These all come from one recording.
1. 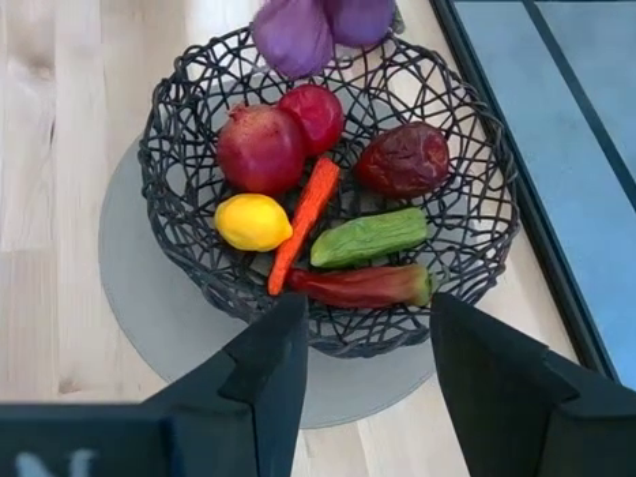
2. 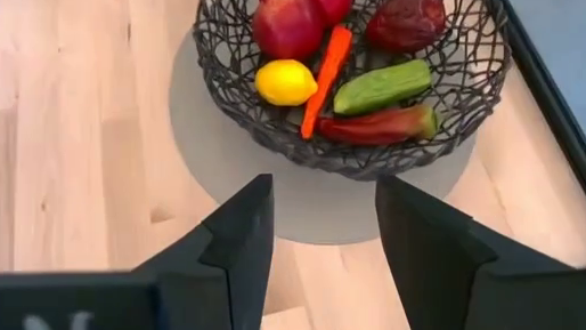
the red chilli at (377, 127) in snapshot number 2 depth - 0.387 meters.
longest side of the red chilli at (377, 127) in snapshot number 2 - 0.116 meters.
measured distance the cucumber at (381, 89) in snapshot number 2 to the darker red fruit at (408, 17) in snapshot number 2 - 0.083 meters.
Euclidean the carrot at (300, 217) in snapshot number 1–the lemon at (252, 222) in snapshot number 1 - 0.052 meters.
